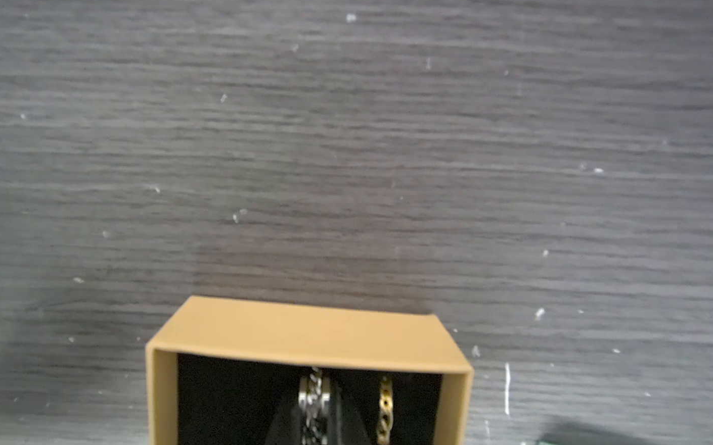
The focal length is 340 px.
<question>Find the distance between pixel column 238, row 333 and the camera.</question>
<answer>8.3 cm</answer>
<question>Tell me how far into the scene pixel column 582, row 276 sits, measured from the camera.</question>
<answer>10.6 cm</answer>
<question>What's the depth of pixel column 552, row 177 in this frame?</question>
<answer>10.0 cm</answer>
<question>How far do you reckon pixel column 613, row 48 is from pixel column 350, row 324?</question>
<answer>9.7 cm</answer>
